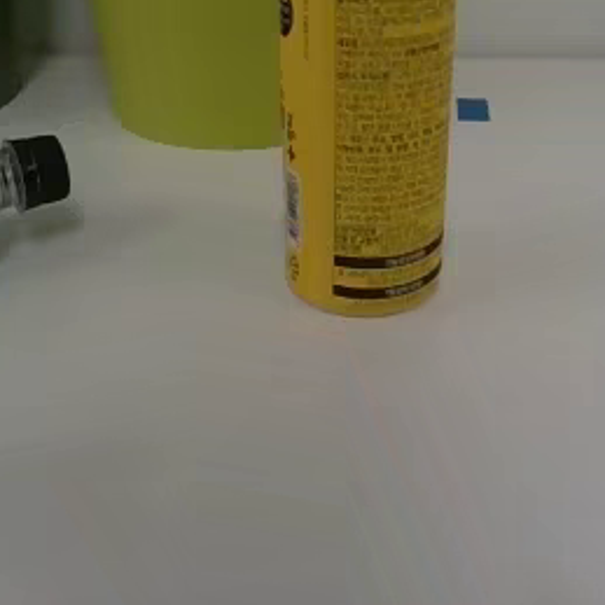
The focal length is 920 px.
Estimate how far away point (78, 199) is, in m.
0.45
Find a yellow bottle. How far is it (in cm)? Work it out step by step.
Location: (370, 45)
Opposite edges: (281, 18), (454, 18)
Size in pixels = 454 − 281 = 173 px
Actual size ≈ 6.0 cm
Depth = focal length × actual size / size in pixels = 920 × 6.0 / 173 = 31.9 cm
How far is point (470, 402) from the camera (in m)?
0.31
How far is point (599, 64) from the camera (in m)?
0.64
